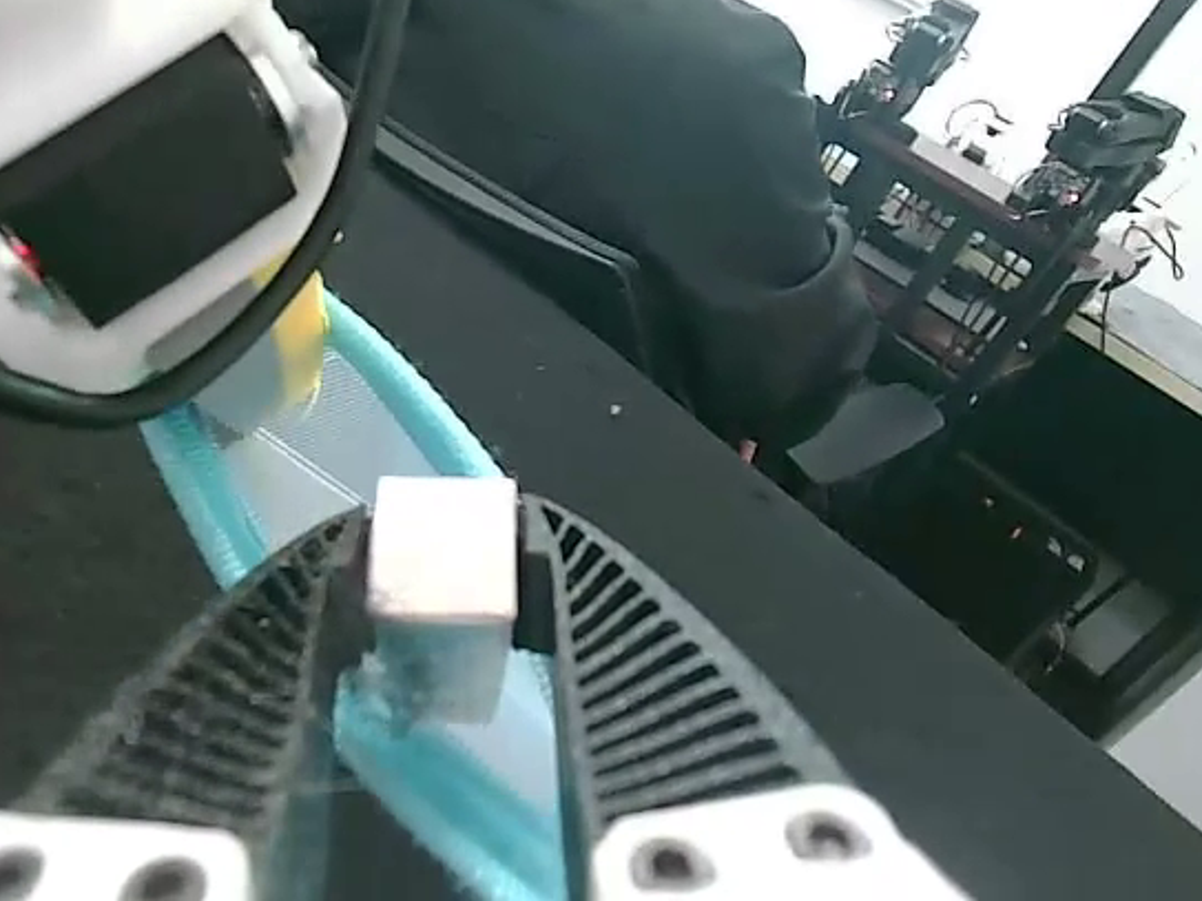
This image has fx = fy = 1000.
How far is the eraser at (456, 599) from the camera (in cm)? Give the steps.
True span: about 1.8 cm
Opposite edges: (366, 599), (519, 599)
Apparent span = 519 - 366 = 153 px
Distance from the camera = focal length * true span / apparent span = 1000 * 1.8 / 153 = 11.8 cm
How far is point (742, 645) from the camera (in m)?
0.362
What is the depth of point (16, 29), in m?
0.106
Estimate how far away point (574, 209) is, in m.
0.577
